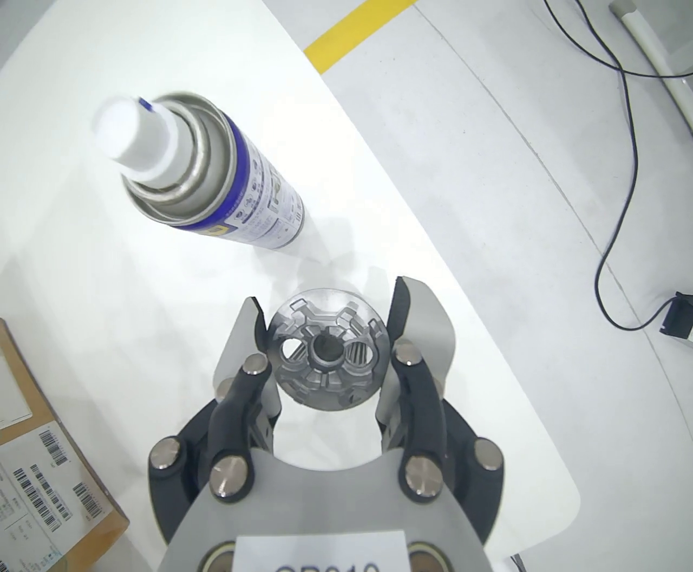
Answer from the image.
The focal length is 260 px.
need distance the spray can at pixel x=216, y=173 to the point at x=145, y=162
Answer: The point at x=145, y=162 lies at a distance from the spray can at pixel x=216, y=173 of about 1.8 cm.
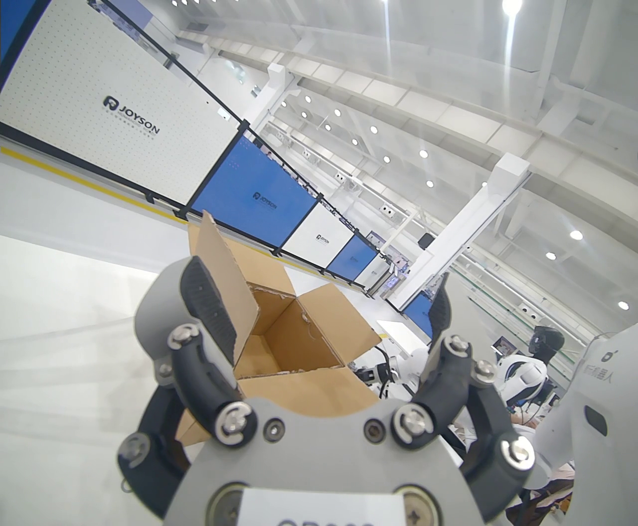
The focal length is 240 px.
need distance the point at x=541, y=311 to the point at x=322, y=322
Answer: The point at x=322, y=322 lies at a distance from the point at x=541, y=311 of about 1089.5 cm.
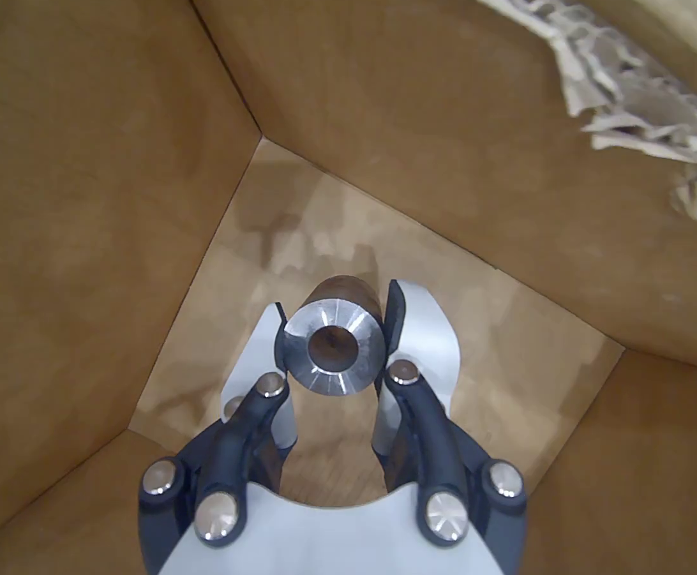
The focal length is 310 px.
need distance the bare box floor at pixel x=306, y=228 to the short metal cylinder at pixel x=333, y=343
Answer: The short metal cylinder at pixel x=333, y=343 lies at a distance from the bare box floor at pixel x=306, y=228 of about 11.2 cm.
